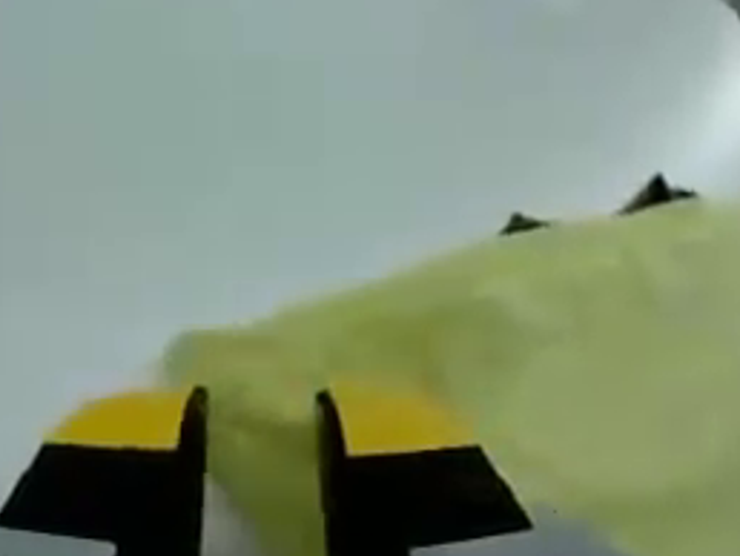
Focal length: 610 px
Which one is more in the foreground, point column 718, row 267 or point column 262, row 213?
point column 262, row 213
Camera distance of point column 514, row 118, in inches? No need to be exact.
10 inches
Depth reading at point column 133, row 124, in inches? No need to be exact.
7 inches
Between point column 348, row 376 and point column 273, row 179, what's closest to the camera?
point column 348, row 376
What's the distance from my viewpoint to point column 414, row 276, in inches? No need to be exact.
7 inches
Kindly provide the distance between point column 262, row 213 and point column 348, row 376. (in inches) No need to be exact.
2 inches
I need the actual distance from point column 133, row 124 to point column 718, row 267, not the on-screen one. (in inches) No need to be exact.
10 inches
